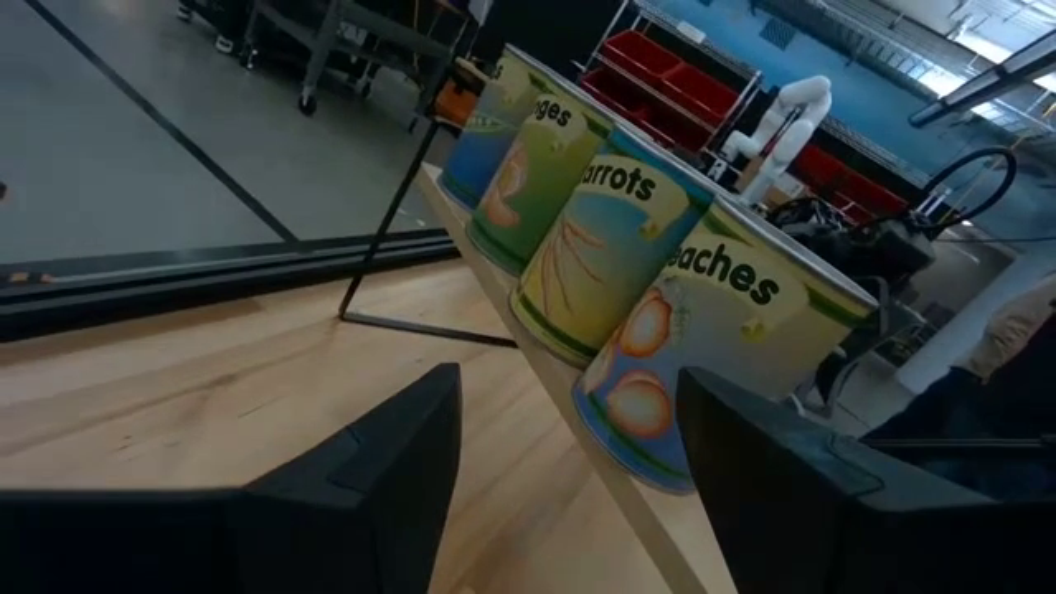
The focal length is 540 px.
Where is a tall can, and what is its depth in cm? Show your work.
Pixel: (518, 83)
Edge pixels: (456, 200), (531, 58)
Span in the image = √((531 − 456)² + (200 − 58)²) = 161 px
True span ≈ 9.9 cm
Depth = focal length × true span ÷ span in the image = 540 × 9.9 ÷ 161 = 33.2 cm
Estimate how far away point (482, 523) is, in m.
0.342
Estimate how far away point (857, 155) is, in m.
3.344
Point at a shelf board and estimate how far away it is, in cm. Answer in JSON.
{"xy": [665, 517], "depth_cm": 19.3}
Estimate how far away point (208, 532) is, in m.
0.034
